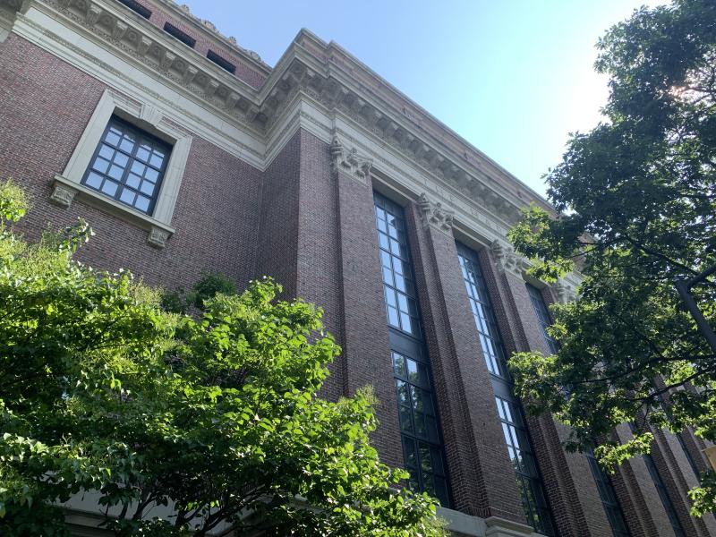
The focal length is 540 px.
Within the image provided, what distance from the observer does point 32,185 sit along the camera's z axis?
43.4ft

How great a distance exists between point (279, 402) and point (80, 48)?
1569 centimetres

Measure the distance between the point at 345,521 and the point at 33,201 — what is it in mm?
10709

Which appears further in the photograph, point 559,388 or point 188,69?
point 188,69

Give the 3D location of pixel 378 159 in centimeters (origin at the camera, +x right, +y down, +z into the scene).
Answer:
(80, -431, 2147)

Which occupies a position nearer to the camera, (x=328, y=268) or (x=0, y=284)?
(x=0, y=284)

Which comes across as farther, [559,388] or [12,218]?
[559,388]

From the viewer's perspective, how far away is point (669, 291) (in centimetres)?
1375

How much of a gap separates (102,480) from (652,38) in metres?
14.3

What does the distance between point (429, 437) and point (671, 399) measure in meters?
6.02

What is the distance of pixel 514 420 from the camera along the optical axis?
60.0ft

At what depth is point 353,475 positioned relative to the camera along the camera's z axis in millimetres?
7094

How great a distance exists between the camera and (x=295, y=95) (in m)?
20.4

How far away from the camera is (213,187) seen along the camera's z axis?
704 inches

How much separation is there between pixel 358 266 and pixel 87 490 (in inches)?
445

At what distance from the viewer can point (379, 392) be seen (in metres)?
13.5

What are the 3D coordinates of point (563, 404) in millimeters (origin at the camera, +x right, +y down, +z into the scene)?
(5257, 3493, 13852)

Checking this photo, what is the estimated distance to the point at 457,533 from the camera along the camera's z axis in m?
12.5

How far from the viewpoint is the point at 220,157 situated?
19.2 metres

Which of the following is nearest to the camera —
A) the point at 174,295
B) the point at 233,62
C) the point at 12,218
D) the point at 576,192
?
the point at 12,218

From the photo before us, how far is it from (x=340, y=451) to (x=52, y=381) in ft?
11.9

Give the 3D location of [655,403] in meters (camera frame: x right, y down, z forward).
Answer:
(7.14, 3.23, 12.98)

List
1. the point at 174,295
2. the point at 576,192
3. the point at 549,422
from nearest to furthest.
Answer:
the point at 174,295 → the point at 576,192 → the point at 549,422
